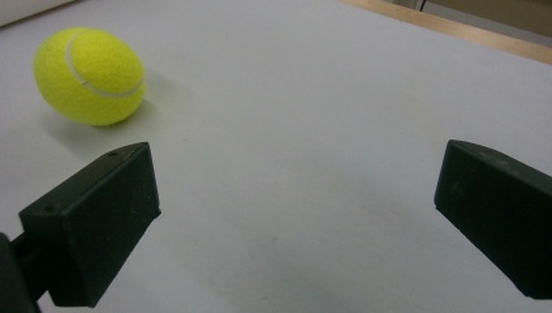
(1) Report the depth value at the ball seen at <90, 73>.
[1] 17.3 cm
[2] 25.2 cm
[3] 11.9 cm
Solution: 1
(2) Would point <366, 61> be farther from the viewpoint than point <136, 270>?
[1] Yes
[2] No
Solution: 1
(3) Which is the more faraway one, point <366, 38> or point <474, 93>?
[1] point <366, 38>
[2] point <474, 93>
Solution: 1
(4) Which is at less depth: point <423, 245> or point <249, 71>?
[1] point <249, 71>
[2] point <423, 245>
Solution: 2
